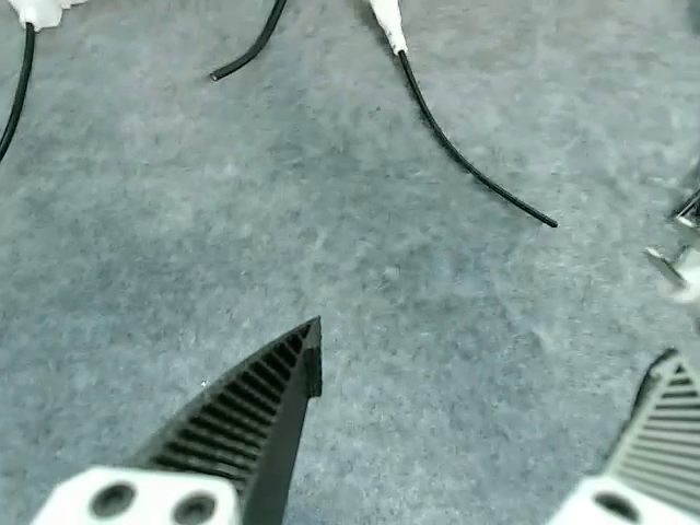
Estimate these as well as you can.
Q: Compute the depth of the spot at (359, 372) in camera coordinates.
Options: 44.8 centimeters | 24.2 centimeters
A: 24.2 centimeters
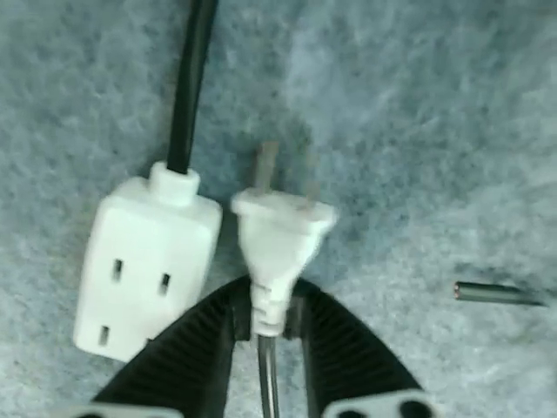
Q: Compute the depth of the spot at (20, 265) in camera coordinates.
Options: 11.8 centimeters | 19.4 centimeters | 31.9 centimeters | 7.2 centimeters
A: 11.8 centimeters
